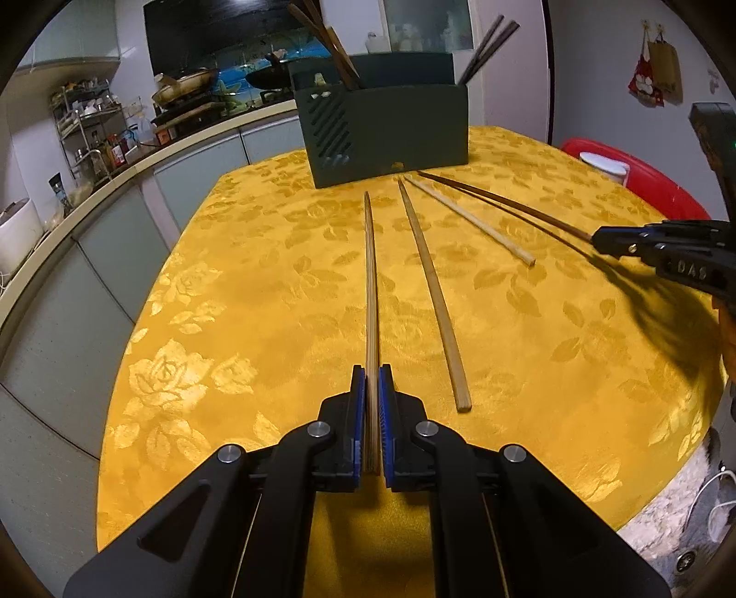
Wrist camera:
Pixel (512, 224) is how far from the camera? Round it.
Answer:
Approximately 0.22 m.
is pixel (307, 460) further away than 0.051 m from cam
Yes or no?
Answer:
Yes.
Give the depth of pixel (460, 120) relative to the camera. Round it.
Answer:
Approximately 0.29 m.
What's the z-distance of pixel (296, 360) from the camera? Round it.
Answer:
Approximately 0.15 m.
Need depth of pixel (256, 77) from the camera. Round it.
Answer:
Approximately 0.77 m.
